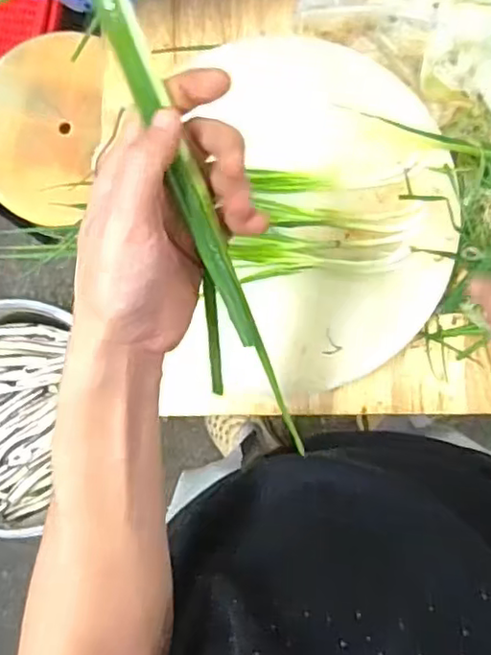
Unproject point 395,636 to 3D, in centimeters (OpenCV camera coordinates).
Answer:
(7.6, 15.7, 31.7)

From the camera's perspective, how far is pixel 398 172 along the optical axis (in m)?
0.632

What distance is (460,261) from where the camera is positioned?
25.53 inches

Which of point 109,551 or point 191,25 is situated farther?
point 191,25

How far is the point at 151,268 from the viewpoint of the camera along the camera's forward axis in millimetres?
294

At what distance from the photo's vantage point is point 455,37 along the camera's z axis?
0.612 m

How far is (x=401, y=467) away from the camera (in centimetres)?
47.6

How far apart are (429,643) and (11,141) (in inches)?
38.27

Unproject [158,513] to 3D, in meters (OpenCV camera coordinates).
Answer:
(-0.052, 0.111, 0.372)

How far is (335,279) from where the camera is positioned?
62.2 centimetres

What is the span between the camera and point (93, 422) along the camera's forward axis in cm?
32.3

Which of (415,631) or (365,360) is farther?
(365,360)

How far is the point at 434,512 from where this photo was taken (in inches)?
16.09

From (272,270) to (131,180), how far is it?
1.193 ft

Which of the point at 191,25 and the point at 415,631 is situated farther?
the point at 191,25

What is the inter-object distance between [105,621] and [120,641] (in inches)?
0.55

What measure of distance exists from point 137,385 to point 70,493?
0.218ft

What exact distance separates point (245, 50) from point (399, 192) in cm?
21.2

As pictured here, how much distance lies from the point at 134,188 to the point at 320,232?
1.256ft

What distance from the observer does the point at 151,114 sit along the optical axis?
307 mm

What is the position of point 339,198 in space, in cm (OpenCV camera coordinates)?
(9.6, -13.2, 63.5)
